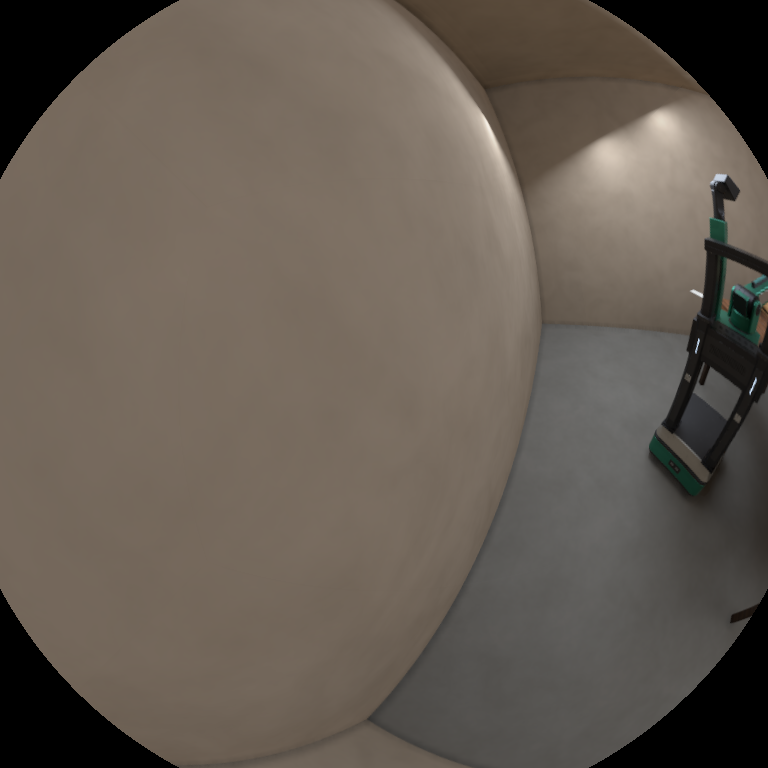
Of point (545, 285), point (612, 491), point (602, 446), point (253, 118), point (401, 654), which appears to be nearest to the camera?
point (253, 118)

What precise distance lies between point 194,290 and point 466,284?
0.548 metres

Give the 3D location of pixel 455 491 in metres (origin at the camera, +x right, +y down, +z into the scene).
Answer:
(0.183, 0.276, 0.618)

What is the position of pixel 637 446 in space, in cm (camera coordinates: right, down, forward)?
(157.9, 38.9, 105.5)

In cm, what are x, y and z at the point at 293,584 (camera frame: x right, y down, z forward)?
(-10.9, 24.2, 23.8)

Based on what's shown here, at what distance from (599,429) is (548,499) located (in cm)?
63.4

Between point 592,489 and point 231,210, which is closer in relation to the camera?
point 231,210

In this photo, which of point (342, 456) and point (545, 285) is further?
point (545, 285)

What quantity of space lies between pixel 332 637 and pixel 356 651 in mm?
152

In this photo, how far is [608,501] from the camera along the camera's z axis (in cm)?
93.8

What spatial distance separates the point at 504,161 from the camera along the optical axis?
1.165 m

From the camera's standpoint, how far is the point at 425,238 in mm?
402

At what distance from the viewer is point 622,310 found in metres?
1.808

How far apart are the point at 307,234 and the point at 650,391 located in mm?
2356

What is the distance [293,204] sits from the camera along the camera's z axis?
206mm

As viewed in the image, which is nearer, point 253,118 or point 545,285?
point 253,118

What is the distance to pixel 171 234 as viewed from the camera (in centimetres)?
12.7

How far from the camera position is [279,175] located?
0.185 m

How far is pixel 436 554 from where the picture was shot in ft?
1.922

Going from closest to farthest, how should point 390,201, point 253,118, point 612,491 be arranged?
point 253,118 → point 390,201 → point 612,491

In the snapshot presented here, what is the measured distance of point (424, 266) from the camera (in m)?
0.404

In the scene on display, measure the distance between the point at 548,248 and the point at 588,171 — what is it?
92.0cm

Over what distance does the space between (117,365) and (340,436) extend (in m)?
0.233
